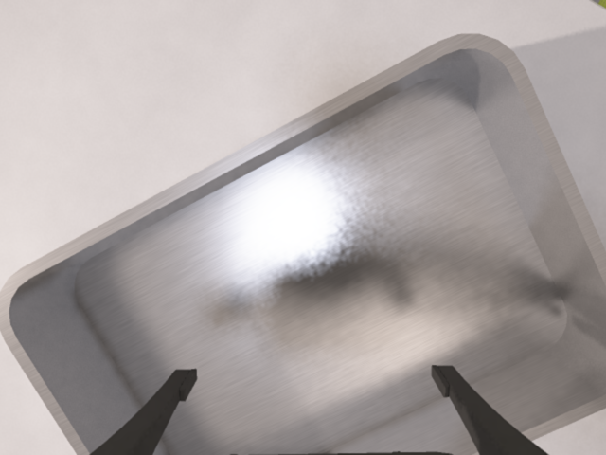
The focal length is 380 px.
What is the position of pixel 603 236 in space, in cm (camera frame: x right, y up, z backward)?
(14.1, -0.4, -17.6)

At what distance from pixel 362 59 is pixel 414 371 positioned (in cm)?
14.9

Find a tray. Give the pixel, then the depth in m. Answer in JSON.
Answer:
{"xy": [344, 281], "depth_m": 0.182}

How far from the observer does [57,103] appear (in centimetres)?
18.2

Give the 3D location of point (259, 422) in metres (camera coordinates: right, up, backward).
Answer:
(-0.021, -0.098, -0.194)

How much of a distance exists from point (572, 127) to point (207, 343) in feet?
0.650

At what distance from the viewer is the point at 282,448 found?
19.5 cm

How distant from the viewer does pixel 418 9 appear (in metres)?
0.168

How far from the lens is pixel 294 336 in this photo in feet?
0.614

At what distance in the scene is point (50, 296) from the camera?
0.174 meters

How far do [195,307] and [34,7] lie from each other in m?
0.155

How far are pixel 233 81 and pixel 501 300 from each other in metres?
0.161

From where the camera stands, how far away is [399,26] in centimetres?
17.0

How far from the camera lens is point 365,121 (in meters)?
0.173

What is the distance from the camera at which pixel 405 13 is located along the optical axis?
169mm
